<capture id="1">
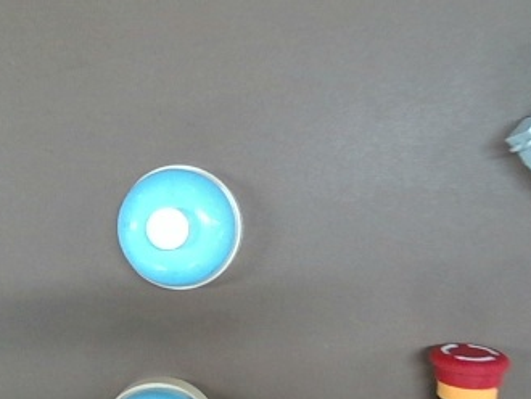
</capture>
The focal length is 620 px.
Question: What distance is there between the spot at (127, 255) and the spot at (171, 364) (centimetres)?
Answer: 7 centimeters

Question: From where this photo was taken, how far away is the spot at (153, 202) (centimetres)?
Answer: 29 centimeters

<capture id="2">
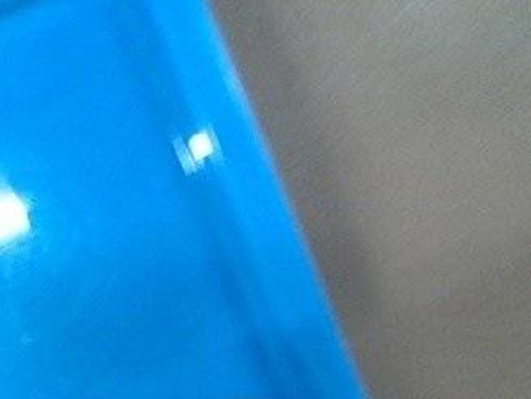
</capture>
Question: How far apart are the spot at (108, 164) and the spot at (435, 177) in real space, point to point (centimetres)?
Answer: 10 centimeters

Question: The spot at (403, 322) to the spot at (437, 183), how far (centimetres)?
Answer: 5 centimeters

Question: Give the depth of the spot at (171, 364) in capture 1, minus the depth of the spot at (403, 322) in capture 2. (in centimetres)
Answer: 12 centimeters

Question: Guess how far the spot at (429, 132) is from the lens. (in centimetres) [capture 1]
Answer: 32 centimeters

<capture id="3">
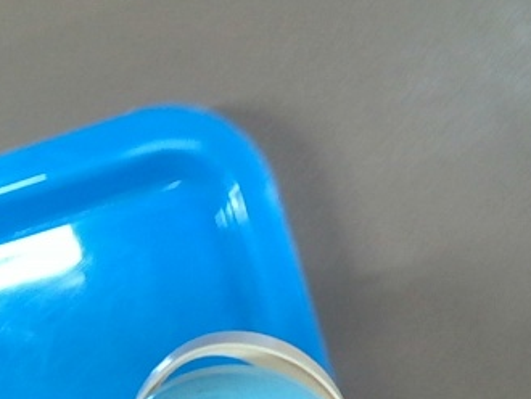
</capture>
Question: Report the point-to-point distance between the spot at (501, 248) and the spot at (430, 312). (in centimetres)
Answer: 3 centimeters

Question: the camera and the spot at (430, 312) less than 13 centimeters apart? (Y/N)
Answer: N

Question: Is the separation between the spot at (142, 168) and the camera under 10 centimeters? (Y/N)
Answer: N

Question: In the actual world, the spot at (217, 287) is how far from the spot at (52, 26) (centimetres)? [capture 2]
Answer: 10 centimeters

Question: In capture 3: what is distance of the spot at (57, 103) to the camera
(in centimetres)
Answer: 24 centimeters

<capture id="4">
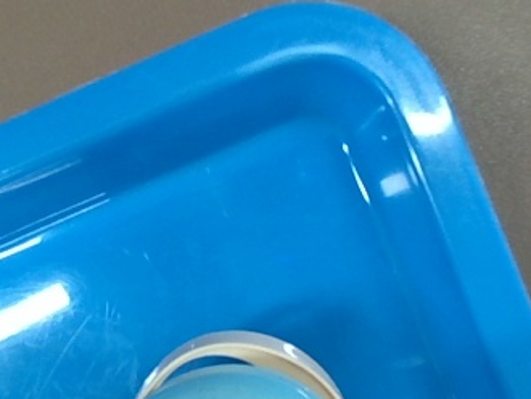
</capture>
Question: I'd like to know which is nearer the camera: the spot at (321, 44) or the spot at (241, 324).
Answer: the spot at (321, 44)

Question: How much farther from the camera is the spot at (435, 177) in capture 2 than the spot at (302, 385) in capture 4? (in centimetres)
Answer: 7 centimeters

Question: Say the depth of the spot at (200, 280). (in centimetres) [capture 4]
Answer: 19 centimeters

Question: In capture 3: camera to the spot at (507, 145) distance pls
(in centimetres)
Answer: 23 centimeters

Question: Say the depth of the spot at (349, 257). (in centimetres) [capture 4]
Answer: 18 centimeters

